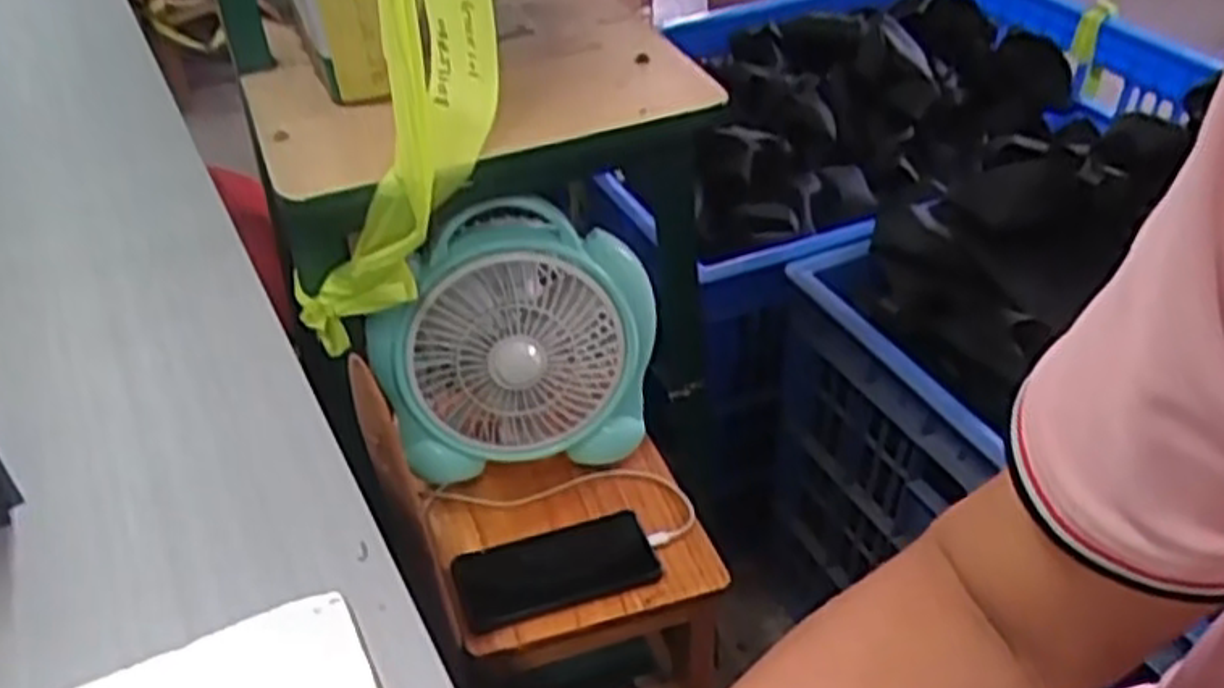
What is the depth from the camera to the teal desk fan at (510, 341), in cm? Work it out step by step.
Edges: (364, 341), (655, 341)
Real span across the view ~ 25.5 cm
Span in the image = 655 - 364 = 291 px
Focal length ~ 990 px
Depth = focal length * real span / span in the image = 990 * 25.5 / 291 = 86.8 cm
